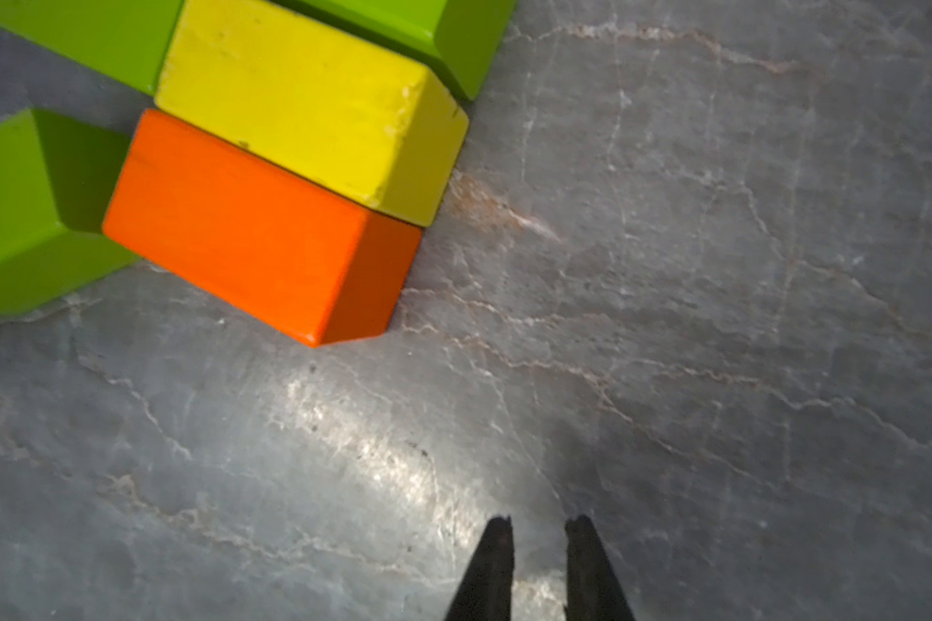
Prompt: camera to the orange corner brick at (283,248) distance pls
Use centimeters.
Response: around 9.5 cm

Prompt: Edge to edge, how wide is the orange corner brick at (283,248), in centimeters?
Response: around 2.9 cm

